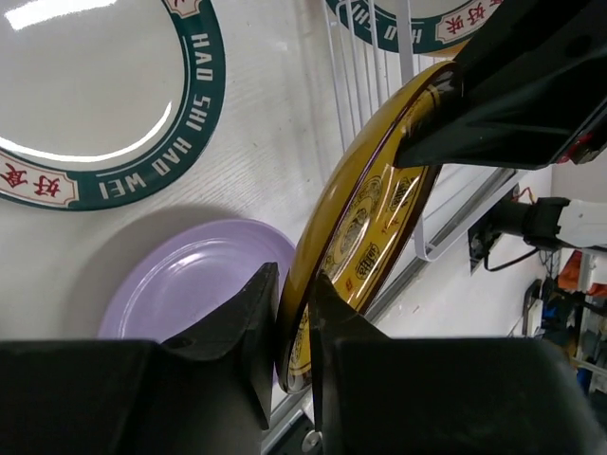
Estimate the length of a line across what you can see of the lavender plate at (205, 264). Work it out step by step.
Actual size ≈ 15.6 cm
Edge pixels: (104, 315), (287, 238)
Size in pixels = sqrt((287 - 104)^2 + (315 - 238)^2) = 199 px
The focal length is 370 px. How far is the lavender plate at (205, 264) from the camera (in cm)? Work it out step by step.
Depth = focal length * actual size / size in pixels = 370 * 15.6 / 199 = 29.0 cm
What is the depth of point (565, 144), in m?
0.171
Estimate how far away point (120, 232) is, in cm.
26.3
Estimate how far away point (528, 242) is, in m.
0.636
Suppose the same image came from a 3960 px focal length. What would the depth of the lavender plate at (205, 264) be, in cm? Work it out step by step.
Depth = focal length * actual size / size in pixels = 3960 * 15.6 / 199 = 310.4 cm
